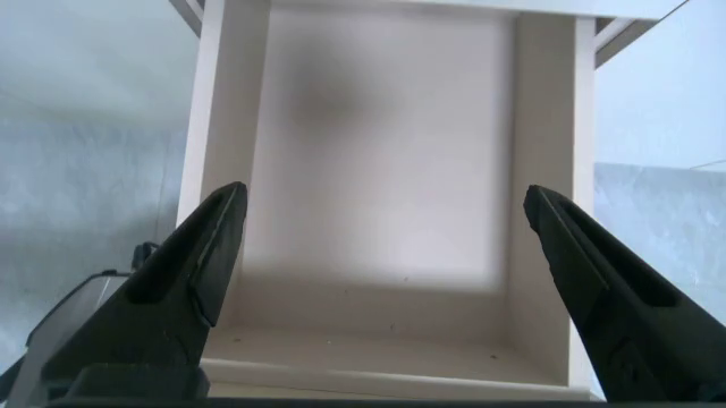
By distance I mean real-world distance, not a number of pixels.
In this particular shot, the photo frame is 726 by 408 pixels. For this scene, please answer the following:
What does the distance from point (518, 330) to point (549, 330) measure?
6.2 cm

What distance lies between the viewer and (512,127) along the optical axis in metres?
0.450

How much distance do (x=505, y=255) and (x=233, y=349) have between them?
323mm

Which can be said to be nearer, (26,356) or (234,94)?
(234,94)

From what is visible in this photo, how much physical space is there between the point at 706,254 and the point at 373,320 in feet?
2.628

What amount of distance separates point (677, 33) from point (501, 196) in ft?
0.740

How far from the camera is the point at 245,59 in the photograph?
412 millimetres

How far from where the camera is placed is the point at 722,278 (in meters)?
0.783

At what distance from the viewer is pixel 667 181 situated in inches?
32.05

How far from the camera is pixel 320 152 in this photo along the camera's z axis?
47.6 cm

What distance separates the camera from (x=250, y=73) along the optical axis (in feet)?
1.413

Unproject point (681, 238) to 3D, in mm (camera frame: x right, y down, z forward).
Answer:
(695, 78, 797)

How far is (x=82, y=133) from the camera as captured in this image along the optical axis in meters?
0.842

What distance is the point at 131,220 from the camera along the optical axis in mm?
815

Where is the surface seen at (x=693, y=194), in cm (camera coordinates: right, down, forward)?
(73.5, -1.9, 81.2)

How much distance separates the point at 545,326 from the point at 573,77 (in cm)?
23.6

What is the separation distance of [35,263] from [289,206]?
0.722 m

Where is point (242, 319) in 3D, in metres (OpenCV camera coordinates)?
(-0.145, 0.142, 0.452)

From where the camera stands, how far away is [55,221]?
819 millimetres

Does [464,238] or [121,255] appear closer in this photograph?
[464,238]
